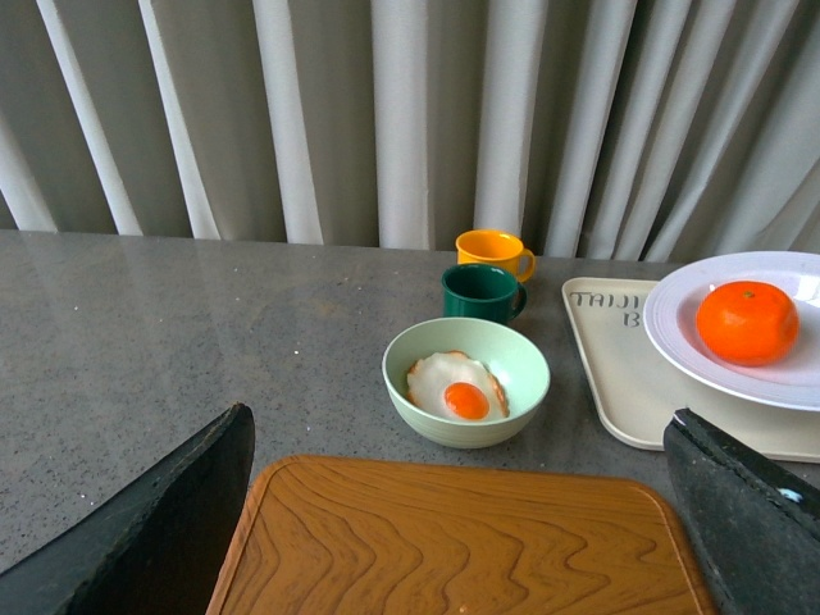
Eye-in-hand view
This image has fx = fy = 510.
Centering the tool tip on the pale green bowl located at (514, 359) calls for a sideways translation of 8.1 cm right.
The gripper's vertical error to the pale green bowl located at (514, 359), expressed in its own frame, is 18.2 cm down.
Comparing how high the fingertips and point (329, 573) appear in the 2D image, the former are higher.
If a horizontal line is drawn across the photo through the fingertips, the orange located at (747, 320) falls above it.
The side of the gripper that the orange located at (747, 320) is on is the right.
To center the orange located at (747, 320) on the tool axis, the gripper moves 27.6 cm right and 14.8 cm down.
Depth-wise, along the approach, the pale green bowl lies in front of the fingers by 28.2 cm.
